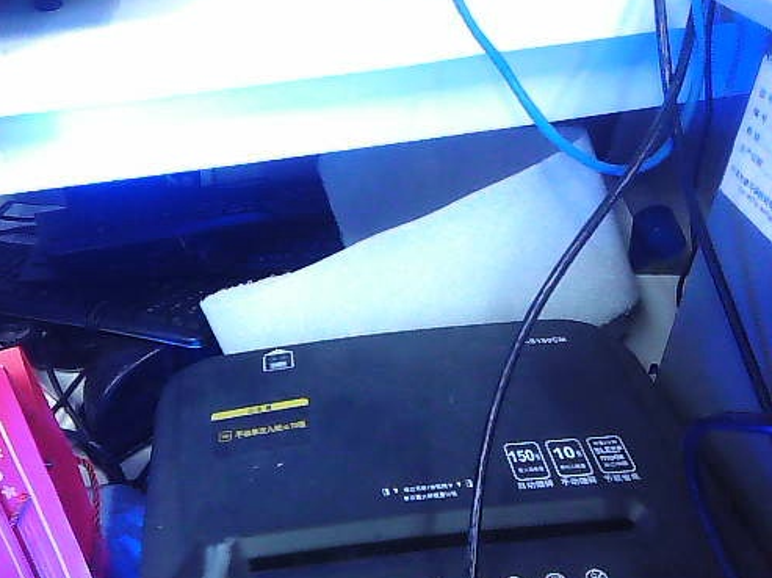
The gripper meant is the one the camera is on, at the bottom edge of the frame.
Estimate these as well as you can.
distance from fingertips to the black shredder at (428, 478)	351 mm.
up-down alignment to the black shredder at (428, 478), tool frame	243 mm down.
